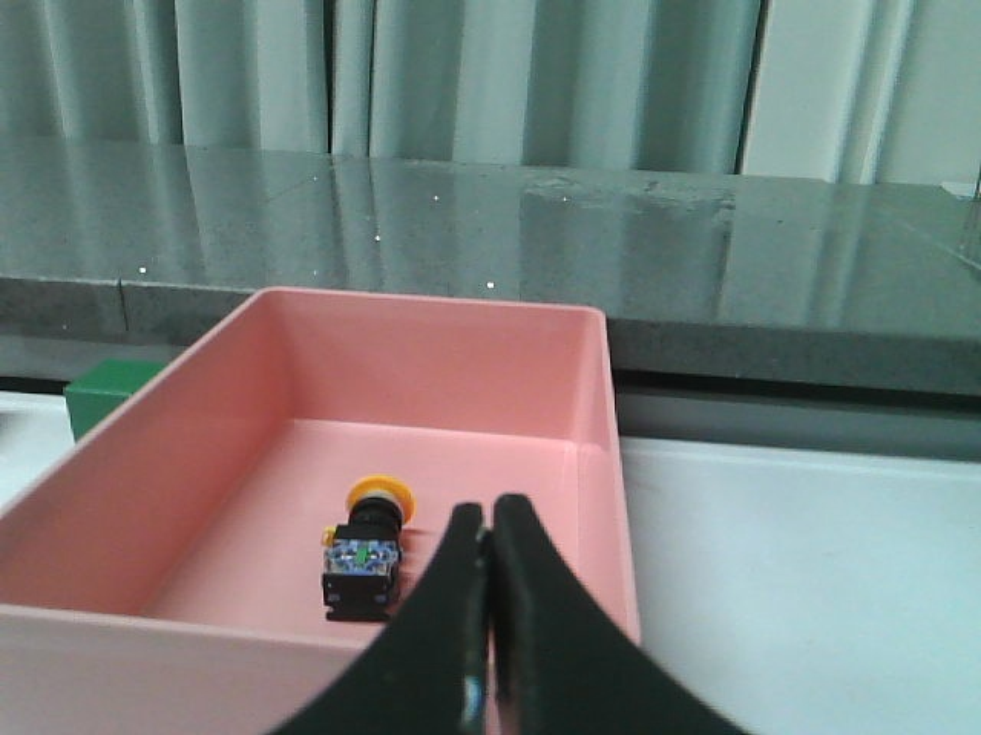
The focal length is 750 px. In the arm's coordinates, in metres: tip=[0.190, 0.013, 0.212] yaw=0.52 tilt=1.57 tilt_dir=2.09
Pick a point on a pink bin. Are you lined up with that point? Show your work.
Pink bin: pixel (212, 463)
Where the gripper would land if it went straight down: below the image
Offset right in the image ~ -0.162 m
Offset up in the image ~ 0.297 m
Image right, in the arm's axes = (cos(yaw), sin(yaw)) = (cos(0.52), sin(0.52)) = (0.868, 0.497)
Image up, in the arm's axes = (-sin(yaw), cos(yaw)) = (-0.497, 0.868)
Move = offset right * image right + offset up * image up = -0.162 * (0.868, 0.497) + 0.297 * (-0.497, 0.868) = (-0.288, 0.177) m
New position = tip + move = (0.190, 0.013) + (-0.288, 0.177) = (-0.098, 0.190) m
Distance to move = sqrt((-0.288)**2 + 0.177**2) = 0.338 m
Lined up (within 0.02 m)? 0.338 >= 0.02, so no
